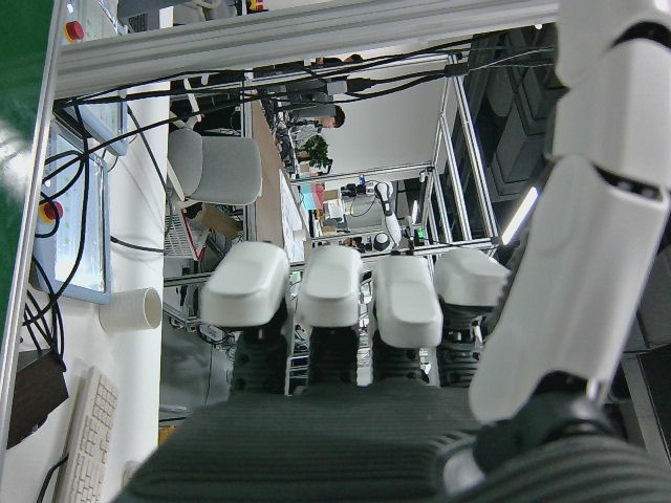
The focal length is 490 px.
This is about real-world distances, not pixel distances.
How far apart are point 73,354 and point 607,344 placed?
912 mm

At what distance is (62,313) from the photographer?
83.8cm

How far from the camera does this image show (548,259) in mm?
141

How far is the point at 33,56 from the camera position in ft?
1.317

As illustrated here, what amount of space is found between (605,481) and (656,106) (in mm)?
91

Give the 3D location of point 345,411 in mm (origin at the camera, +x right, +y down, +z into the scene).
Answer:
(3, 57, 178)

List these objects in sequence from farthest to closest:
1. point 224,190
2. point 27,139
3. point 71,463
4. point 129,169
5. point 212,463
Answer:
point 224,190 → point 129,169 → point 71,463 → point 27,139 → point 212,463

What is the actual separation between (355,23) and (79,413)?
75.7cm

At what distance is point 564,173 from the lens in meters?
0.140

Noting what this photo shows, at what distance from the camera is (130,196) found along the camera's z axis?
1134mm

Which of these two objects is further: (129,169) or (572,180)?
(129,169)

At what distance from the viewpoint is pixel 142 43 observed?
1.944 ft

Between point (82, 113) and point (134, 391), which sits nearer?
point (82, 113)

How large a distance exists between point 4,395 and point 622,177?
373 mm

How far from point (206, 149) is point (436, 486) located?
2071 millimetres

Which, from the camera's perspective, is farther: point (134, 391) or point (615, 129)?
point (134, 391)

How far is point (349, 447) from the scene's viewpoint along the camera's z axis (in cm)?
15.2

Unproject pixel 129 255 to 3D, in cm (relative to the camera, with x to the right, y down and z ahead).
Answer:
(-46.8, 0.0, 109.7)

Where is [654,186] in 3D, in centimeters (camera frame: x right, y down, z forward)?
(8.3, -1.8, 12.7)

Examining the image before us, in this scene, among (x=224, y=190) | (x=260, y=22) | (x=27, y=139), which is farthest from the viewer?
(x=224, y=190)

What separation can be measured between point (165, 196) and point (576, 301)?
1346mm

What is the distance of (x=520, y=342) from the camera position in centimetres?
14.6

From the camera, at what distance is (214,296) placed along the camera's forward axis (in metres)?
0.163
